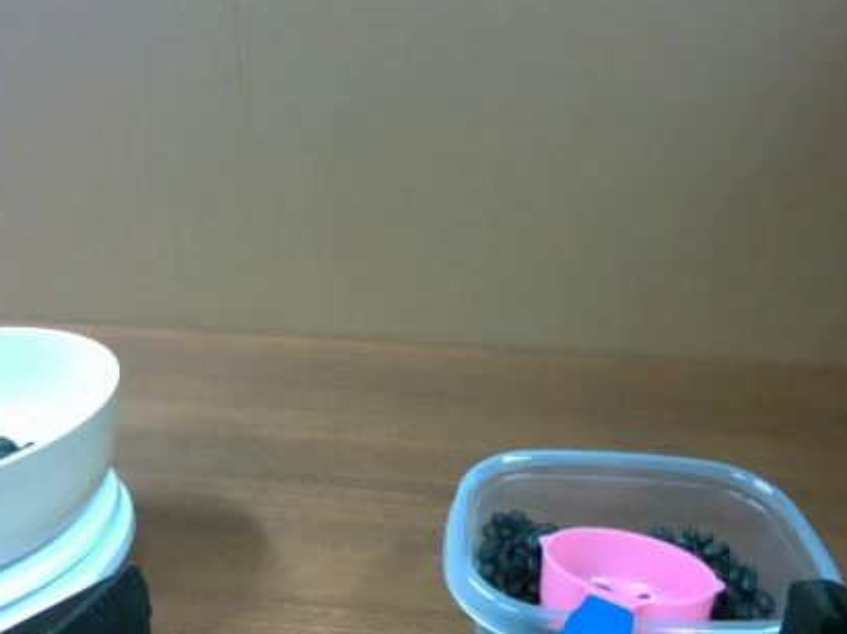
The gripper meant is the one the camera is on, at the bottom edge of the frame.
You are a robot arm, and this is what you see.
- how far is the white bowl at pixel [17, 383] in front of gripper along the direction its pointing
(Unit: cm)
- 26.3 centimeters.
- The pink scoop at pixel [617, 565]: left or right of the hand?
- Right!
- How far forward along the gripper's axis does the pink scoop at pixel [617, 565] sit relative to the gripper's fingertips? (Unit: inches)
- Around 7.0 inches to go.
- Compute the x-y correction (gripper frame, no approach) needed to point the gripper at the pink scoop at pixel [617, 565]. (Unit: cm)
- To center the pink scoop at pixel [617, 565] on the tool axis, the gripper moves 6.6 centimeters to the right and 14.7 centimeters down.
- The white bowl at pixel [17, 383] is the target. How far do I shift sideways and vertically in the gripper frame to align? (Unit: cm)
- Move the gripper 26.1 centimeters to the left and 9.4 centimeters down.
